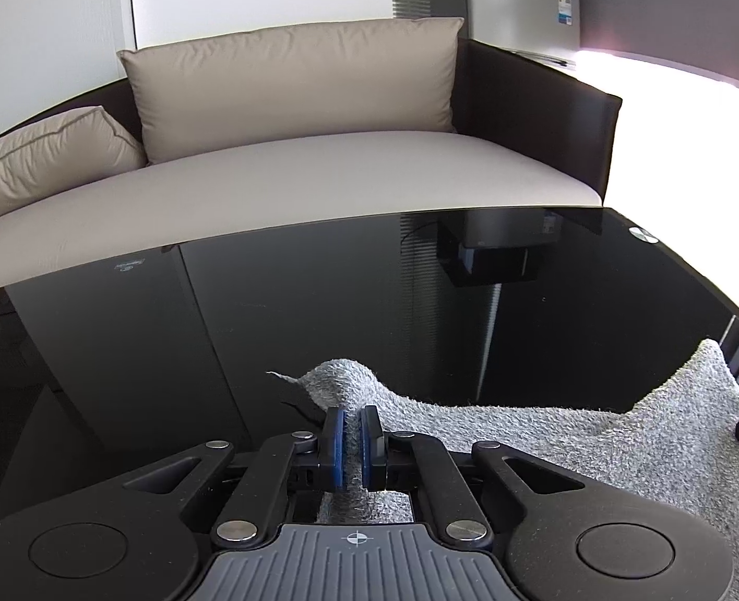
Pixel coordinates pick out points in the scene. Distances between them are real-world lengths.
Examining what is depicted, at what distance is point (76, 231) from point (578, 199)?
3.111ft

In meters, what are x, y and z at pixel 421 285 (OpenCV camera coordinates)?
(0.040, -0.012, 0.297)

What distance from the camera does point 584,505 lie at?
0.062 metres

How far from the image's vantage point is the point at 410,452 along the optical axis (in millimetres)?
101

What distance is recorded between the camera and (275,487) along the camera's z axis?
0.242ft

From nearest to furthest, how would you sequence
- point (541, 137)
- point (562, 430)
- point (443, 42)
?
point (562, 430), point (541, 137), point (443, 42)

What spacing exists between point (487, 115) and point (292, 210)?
0.816 metres

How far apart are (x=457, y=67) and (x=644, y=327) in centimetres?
111.2

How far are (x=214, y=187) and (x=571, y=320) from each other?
0.629 metres

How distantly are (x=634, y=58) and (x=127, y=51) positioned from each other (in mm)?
1608

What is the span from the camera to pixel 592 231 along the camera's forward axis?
0.380m

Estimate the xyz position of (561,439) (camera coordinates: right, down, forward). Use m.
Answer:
(0.093, 0.065, 0.165)

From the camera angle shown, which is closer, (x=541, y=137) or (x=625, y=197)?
(x=541, y=137)

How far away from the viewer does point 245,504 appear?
2.63 inches

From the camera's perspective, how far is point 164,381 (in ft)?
0.734

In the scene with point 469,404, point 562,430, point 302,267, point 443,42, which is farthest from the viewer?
point 443,42

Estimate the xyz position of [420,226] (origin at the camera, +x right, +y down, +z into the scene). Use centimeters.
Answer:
(5.0, -7.3, 38.1)

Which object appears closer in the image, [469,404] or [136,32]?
[469,404]

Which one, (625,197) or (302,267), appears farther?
(625,197)

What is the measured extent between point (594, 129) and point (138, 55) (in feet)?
3.868

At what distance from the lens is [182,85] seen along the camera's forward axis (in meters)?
0.877

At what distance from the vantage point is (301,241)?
1.194 ft

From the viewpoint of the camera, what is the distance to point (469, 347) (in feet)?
0.783
